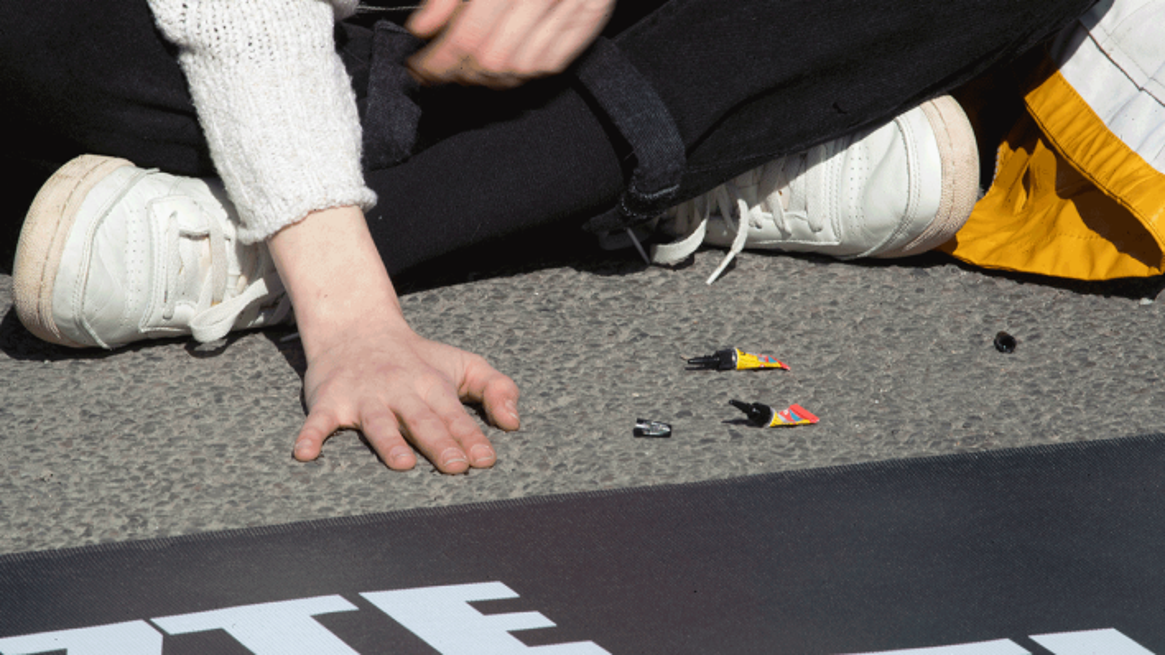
### Find the distance between the white sneaker near (843, 195) and the red-tipped glue tube near (736, 361). No need to be exact.
About 0.18 m

### So how far away from us is the white sneaker near (843, 195) in this picture? No need to be exact.
About 1.13 m

### camera to the red-tipped glue tube near (736, 361) distance pls
No need to be exact.
About 1.03 m

